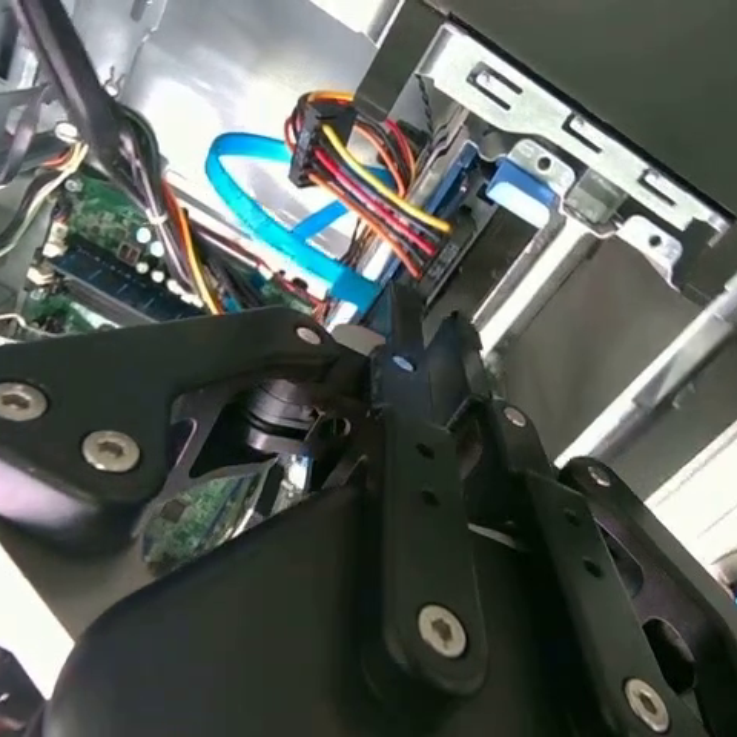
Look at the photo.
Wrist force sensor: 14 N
(1) Depth estimate for the thing at (x=519, y=181), please.
Solution: ~0.151m.
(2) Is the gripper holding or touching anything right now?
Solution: The gripper's finger tips are by the end of a flat blue cable, but it isn't clear whether they are touching it.
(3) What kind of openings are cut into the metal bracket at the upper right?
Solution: The bracket has a row of elongated slots cut into it.
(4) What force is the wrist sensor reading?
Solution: The wrist force sensor reads 14 N.
(5) The thing at (x=519, y=181) — how wide is it in reality?
Solution: ~0.011m.
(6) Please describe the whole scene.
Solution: A black robotic gripper is reaching into an open computer case with bare metal surfaces. Inside are a green circuit board, a flat blue cable and bundles of colored wires. A metal bracket with slots runs along the upper right.
